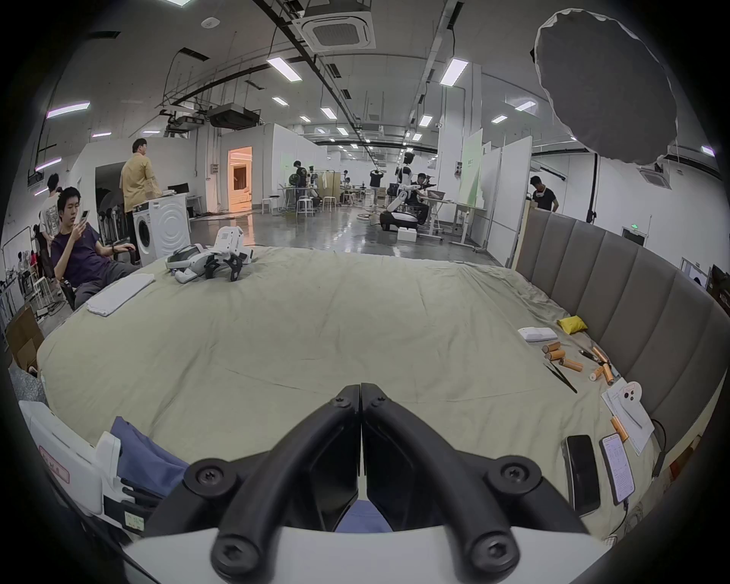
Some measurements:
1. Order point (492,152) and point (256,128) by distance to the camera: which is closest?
point (492,152)
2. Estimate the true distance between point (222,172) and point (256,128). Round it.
1.8 metres
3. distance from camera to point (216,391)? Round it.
0.3 metres
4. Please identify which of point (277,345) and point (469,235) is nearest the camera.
point (277,345)
